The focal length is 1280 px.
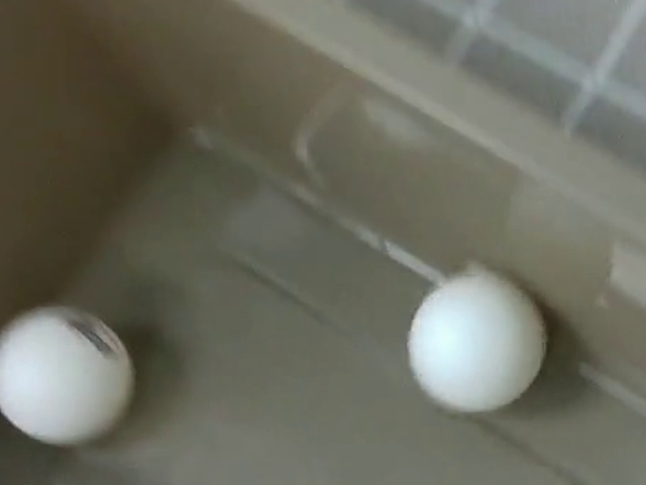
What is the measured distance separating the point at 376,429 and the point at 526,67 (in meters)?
0.131

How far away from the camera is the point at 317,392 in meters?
0.413

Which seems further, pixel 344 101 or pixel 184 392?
pixel 184 392

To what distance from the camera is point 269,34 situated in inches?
13.78

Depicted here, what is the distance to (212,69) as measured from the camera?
0.402 meters

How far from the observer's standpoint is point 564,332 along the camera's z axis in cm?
39.2

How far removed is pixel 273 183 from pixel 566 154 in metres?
0.144

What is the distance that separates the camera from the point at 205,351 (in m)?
0.428

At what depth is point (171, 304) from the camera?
0.436m

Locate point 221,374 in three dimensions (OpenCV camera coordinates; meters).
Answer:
(-0.033, 0.043, 0.424)

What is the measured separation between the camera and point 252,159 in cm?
44.3

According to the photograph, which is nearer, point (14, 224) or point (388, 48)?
point (388, 48)

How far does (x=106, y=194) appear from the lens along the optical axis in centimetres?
43.5

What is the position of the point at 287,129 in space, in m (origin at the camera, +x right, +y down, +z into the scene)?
(-0.010, -0.034, 0.401)

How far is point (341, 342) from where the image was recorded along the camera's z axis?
416 millimetres

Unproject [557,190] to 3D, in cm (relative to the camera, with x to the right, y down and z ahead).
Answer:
(5.9, -1.3, 31.9)

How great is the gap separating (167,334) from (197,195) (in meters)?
0.048

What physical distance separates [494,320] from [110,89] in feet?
0.462

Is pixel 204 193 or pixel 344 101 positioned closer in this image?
pixel 344 101

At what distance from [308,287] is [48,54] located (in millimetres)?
106

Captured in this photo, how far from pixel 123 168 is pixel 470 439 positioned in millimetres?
144
